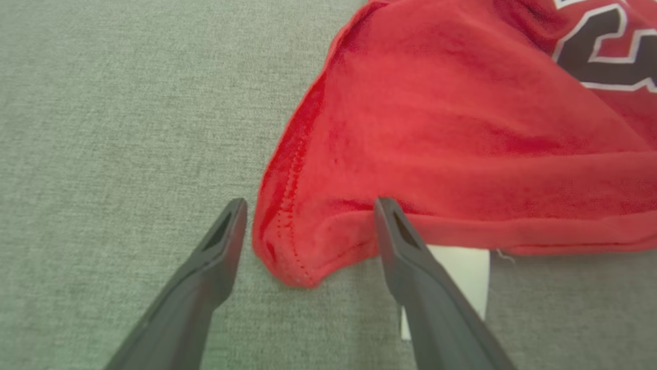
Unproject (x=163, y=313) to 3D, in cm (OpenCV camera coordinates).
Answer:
(-3.5, 2.7, 6.3)

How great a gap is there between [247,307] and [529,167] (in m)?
0.13

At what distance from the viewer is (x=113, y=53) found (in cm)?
16.5

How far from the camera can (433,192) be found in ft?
0.43

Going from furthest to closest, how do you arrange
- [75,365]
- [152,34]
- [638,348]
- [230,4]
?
[230,4], [152,34], [638,348], [75,365]

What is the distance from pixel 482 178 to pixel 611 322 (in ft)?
0.24

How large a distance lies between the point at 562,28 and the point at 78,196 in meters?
0.23

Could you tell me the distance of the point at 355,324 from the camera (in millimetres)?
107

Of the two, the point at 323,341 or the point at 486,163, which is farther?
the point at 486,163

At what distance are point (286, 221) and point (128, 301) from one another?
2.39 inches

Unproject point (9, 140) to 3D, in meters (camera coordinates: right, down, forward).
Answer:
(-0.141, -0.020, 0.124)

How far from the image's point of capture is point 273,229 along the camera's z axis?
114 mm

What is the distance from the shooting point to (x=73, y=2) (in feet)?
0.65

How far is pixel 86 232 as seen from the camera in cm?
10.8

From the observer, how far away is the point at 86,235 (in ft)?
0.35

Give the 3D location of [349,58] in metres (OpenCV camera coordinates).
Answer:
(0.010, -0.062, 0.156)

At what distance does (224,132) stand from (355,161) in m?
0.06

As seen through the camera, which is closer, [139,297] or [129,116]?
[139,297]

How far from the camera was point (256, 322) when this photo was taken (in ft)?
0.34

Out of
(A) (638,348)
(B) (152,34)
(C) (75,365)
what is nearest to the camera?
(C) (75,365)

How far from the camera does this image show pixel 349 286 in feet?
0.37

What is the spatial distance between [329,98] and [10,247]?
0.14 m

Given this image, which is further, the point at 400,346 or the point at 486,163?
the point at 486,163
